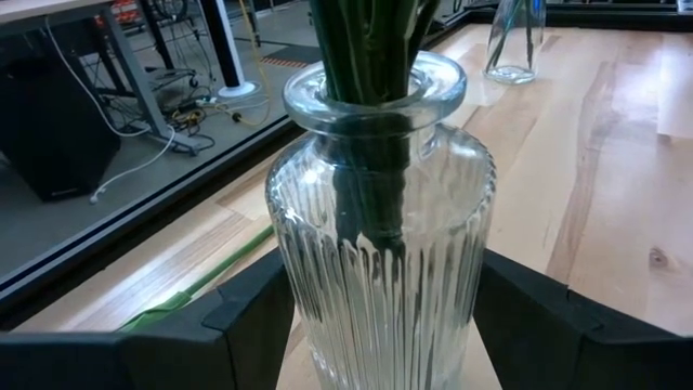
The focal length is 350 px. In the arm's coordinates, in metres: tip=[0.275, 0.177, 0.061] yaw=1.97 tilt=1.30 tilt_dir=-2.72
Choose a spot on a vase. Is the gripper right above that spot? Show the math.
Vase: pixel (515, 38)
Where the gripper would land: (389, 376)
Offset right in the image ≈ 0.173 m
Offset up in the image ≈ 0.337 m
Image right, in the arm's axes = (cos(yaw), sin(yaw)) = (cos(1.97), sin(1.97)) = (-0.389, 0.921)
Image up, in the arm's axes = (-sin(yaw), cos(yaw)) = (-0.921, -0.389)
Move = offset right × image right + offset up × image up = 0.173 × (-0.389, 0.921) + 0.337 × (-0.921, -0.389) = (-0.378, 0.028) m
Goal = tip + move = (0.275, 0.177) + (-0.378, 0.028) = (-0.103, 0.205) m
Length of the move = √((-0.378)² + 0.028²) = 0.379 m
Lined up (within 0.02 m)? 0.379 ≥ 0.02, so no
